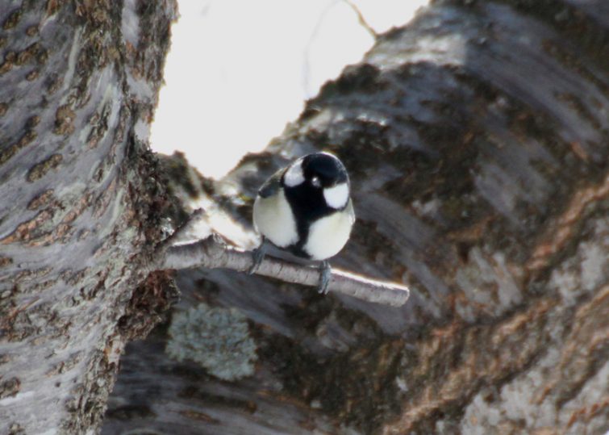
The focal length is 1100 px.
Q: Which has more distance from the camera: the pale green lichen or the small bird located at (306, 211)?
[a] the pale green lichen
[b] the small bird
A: [b] the small bird
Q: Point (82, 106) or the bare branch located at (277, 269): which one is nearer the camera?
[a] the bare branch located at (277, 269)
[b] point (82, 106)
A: [b] point (82, 106)
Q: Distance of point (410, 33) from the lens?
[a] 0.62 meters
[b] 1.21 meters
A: [a] 0.62 meters
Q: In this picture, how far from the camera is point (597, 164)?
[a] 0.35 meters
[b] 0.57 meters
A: [b] 0.57 meters
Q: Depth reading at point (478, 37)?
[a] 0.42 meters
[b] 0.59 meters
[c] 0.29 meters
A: [b] 0.59 meters
